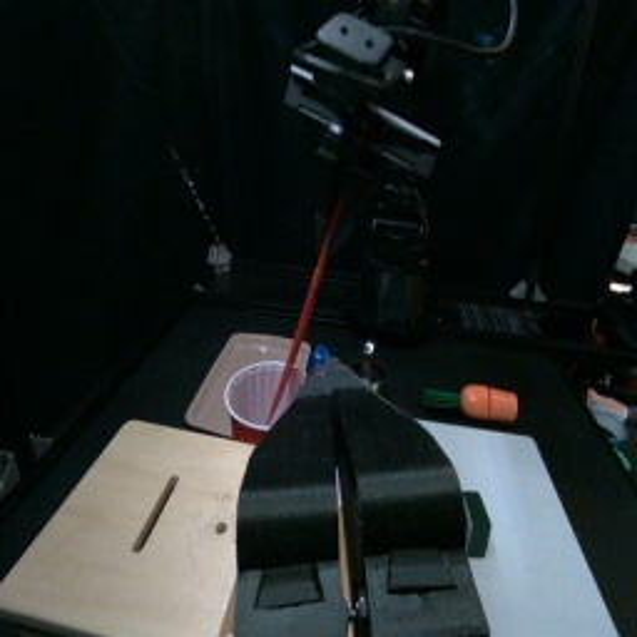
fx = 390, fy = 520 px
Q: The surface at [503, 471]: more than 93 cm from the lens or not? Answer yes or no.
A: no
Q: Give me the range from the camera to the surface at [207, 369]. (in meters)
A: 0.655 m
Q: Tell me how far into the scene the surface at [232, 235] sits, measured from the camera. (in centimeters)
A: 101.4 cm
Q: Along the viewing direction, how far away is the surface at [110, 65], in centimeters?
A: 59.2 cm
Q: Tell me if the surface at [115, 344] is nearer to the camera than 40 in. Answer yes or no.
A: yes
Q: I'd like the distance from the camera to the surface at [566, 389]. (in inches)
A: 26.3 in
